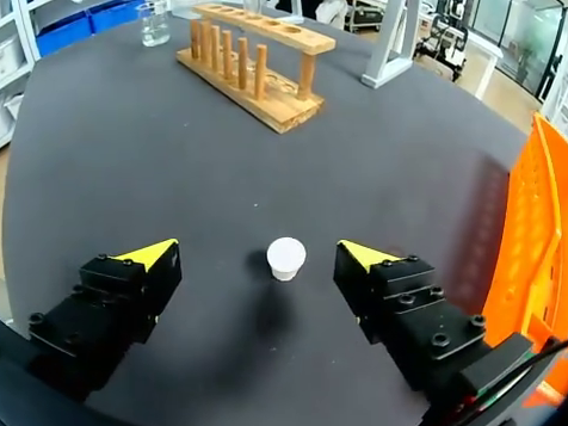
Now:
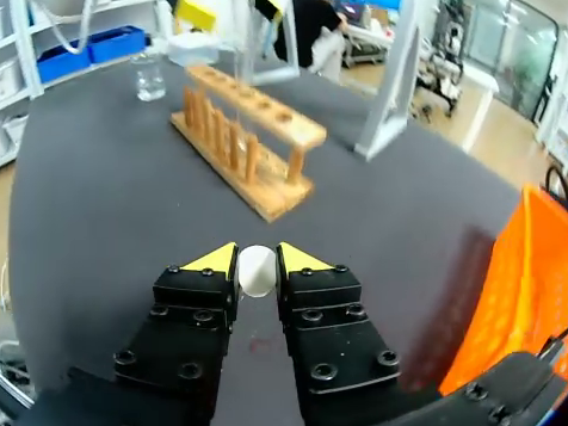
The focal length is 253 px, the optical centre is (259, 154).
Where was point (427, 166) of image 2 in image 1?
[435, 100]
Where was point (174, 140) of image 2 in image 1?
[181, 73]
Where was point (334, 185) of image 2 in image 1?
[345, 106]
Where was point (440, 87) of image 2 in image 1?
[445, 55]
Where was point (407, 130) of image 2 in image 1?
[412, 68]
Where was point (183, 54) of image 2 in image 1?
[186, 7]
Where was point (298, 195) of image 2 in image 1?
[310, 108]
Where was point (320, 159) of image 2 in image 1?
[329, 83]
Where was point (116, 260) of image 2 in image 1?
[118, 179]
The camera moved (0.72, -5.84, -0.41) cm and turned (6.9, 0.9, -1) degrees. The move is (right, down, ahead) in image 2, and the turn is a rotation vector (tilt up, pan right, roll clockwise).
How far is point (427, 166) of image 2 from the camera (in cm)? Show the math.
Same point in image 1: (435, 100)
Lens distortion: too large to triangulate
Depth by eye ≈ 33.1 cm
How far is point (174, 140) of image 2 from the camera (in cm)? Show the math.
Same point in image 1: (181, 73)
Lens distortion: too large to triangulate
Depth by eye ≈ 35.8 cm
